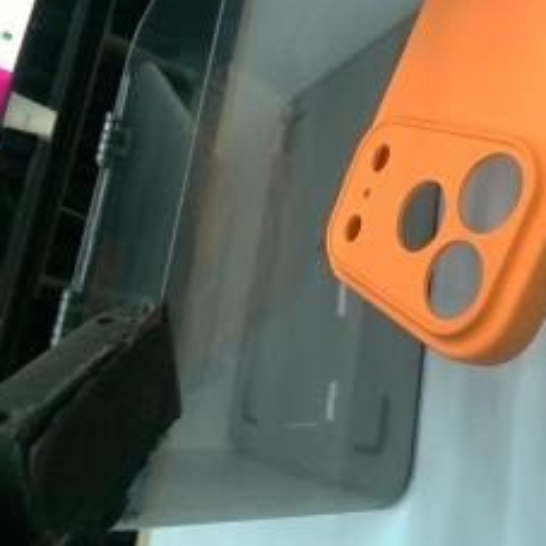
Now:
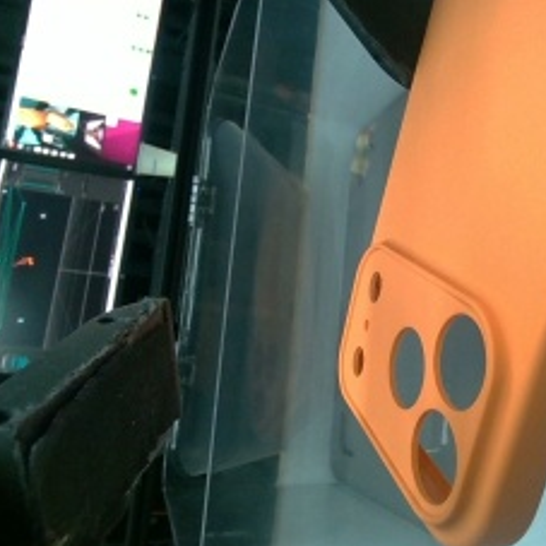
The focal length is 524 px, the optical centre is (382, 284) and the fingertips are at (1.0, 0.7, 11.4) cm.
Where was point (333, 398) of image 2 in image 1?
[236, 363]
